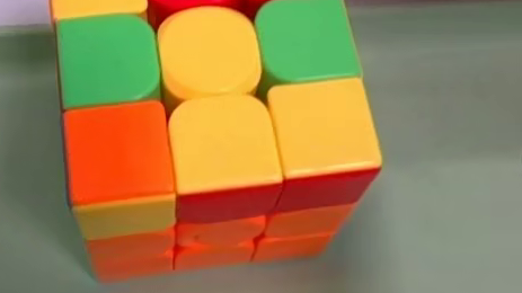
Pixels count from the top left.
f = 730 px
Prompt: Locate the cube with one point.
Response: <214, 87>

